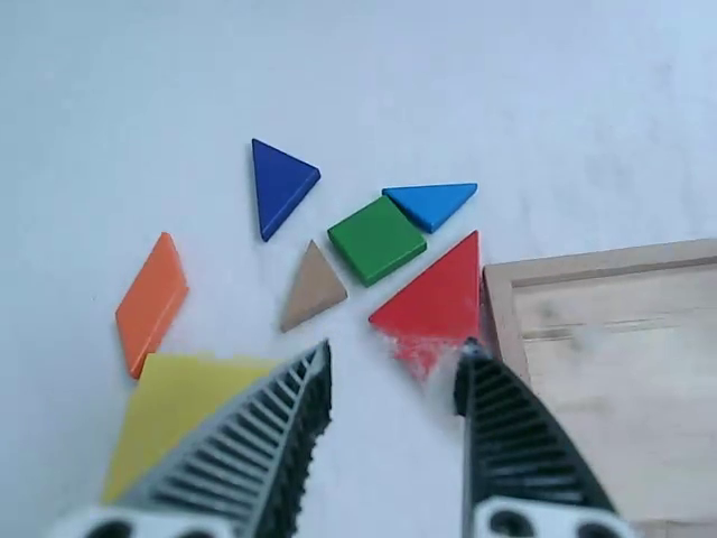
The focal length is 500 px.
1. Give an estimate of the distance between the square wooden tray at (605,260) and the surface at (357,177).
Roughly 12 cm.
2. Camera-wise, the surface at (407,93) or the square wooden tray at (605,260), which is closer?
The square wooden tray at (605,260).
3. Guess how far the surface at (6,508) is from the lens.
Roughly 22 cm.
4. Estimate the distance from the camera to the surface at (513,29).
Roughly 28 cm.
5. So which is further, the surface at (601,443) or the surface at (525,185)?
The surface at (525,185).
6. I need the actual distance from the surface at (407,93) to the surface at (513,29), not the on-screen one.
Roughly 7 cm.
